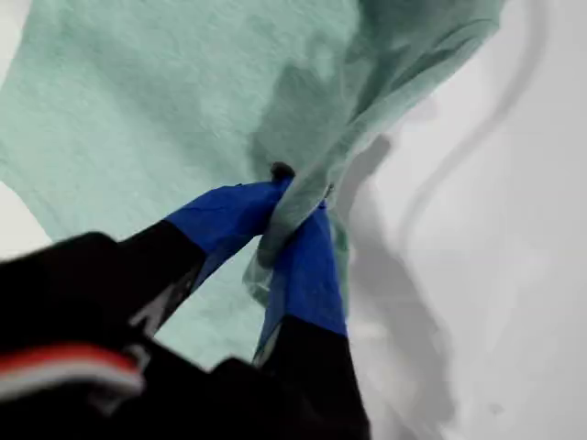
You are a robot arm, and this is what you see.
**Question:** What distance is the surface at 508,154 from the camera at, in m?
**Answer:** 0.229 meters.

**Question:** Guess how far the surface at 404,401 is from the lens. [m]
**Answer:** 0.286 meters.

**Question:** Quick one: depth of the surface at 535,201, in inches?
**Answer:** 9.1 inches.

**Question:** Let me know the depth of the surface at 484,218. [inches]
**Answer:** 9.5 inches.

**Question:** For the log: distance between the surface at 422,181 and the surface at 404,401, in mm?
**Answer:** 142 millimeters.

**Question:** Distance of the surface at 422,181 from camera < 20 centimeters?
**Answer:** No.

